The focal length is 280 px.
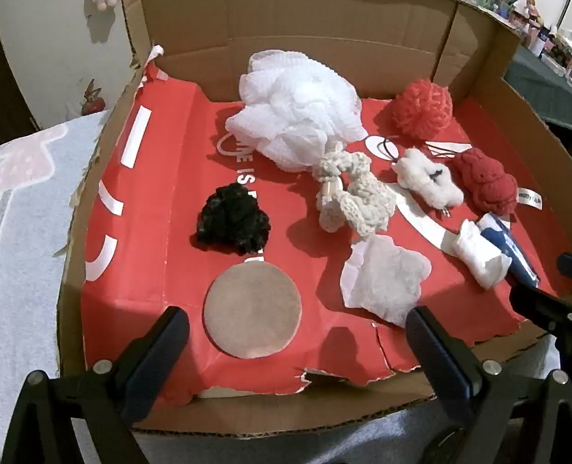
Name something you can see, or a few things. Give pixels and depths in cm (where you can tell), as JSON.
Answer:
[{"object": "flat tan disc", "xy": [253, 311], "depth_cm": 14.3}, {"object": "black tuft", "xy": [232, 219], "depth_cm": 14.7}, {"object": "big white mesh pouf", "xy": [296, 110]}, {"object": "white tissue sheet", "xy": [384, 279], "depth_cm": 14.7}]

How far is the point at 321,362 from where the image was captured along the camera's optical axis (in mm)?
133

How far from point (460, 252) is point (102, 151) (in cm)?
23.2

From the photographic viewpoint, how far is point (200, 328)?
141mm

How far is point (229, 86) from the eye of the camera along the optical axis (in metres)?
0.235

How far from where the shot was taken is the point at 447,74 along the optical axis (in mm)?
232

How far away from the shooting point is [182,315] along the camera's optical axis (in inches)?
4.06

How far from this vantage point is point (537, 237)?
7.19 inches

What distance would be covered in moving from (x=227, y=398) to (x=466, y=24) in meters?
0.364

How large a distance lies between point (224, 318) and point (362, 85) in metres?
0.249

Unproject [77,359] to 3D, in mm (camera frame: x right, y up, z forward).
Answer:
(-83, -50, 79)

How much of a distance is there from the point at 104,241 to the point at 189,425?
101 millimetres

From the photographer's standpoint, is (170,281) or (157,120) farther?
(157,120)

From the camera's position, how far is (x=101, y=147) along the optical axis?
0.126 m

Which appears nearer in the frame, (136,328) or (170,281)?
(136,328)

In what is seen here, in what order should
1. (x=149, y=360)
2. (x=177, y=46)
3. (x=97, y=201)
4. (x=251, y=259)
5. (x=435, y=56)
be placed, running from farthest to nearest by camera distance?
(x=435, y=56)
(x=177, y=46)
(x=251, y=259)
(x=97, y=201)
(x=149, y=360)

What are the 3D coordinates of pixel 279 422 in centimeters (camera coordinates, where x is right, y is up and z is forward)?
(-0.4, -7.8, 9.6)

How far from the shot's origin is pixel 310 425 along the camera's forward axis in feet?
0.298
